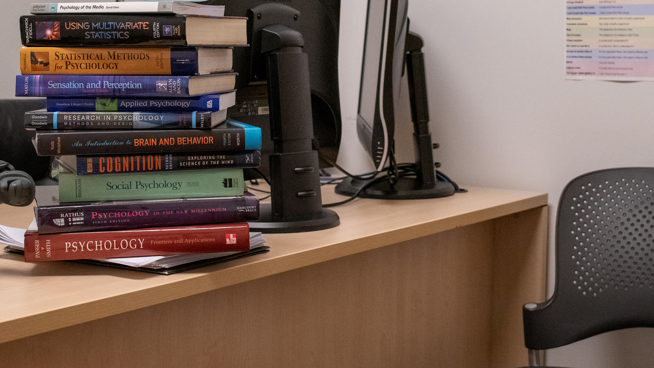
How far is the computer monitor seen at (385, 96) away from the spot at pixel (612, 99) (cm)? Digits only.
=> 40.0
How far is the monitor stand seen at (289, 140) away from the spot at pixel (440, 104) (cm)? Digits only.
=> 57.0
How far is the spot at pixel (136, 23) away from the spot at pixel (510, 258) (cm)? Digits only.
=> 86.2
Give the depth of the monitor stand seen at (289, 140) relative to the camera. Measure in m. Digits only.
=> 1.190
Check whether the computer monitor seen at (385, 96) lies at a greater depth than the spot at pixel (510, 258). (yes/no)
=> No.
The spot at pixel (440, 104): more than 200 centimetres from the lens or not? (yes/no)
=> No.
